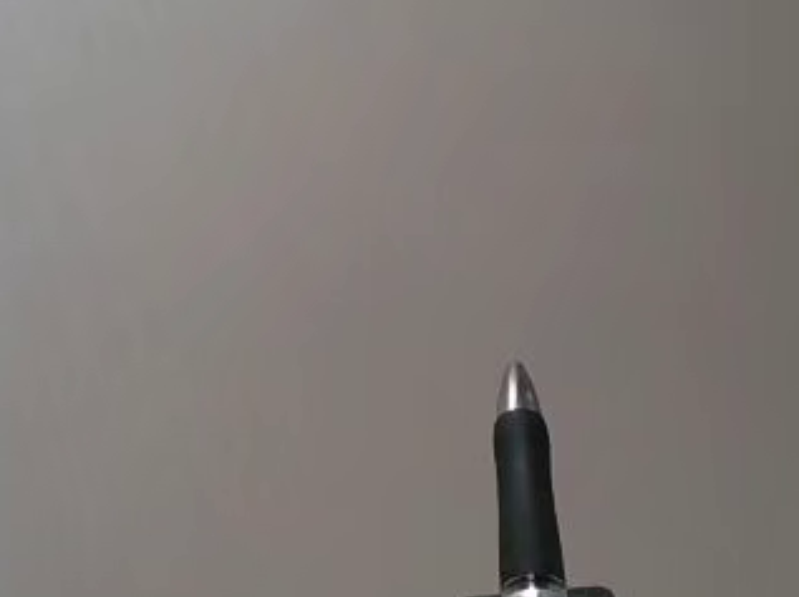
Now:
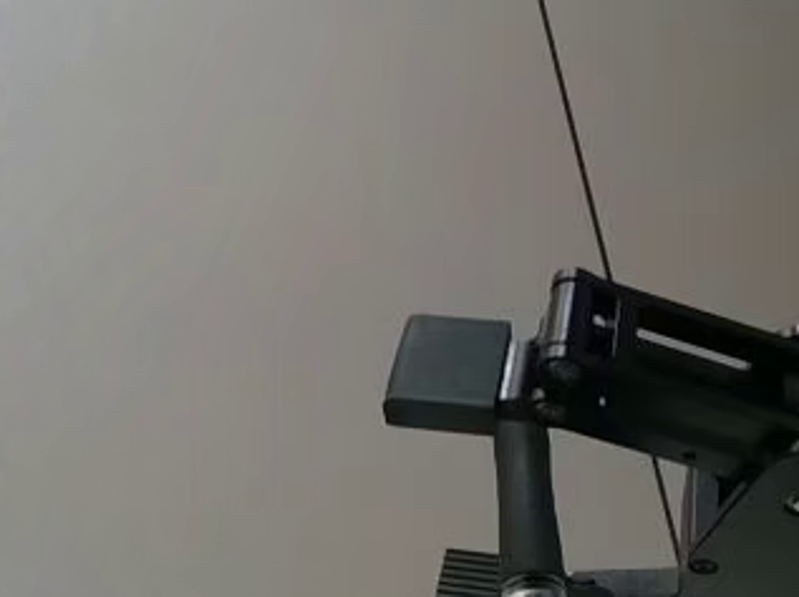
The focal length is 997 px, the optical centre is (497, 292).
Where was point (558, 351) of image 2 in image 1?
moved
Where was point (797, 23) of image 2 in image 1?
out of view
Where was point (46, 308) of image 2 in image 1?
[359, 230]
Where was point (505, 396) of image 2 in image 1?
moved
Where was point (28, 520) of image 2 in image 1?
[349, 422]
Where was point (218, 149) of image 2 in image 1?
[506, 77]
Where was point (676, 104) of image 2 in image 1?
out of view
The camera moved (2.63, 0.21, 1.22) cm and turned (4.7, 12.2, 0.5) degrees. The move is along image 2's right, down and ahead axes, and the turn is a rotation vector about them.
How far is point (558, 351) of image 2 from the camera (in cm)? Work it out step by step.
Match in image 1: it moved, so can't triangulate
Depth by eye ≈ 14.3 cm
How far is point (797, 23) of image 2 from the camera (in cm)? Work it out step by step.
Match in image 1: out of view, so can't triangulate
Depth by eye ≈ 66.7 cm
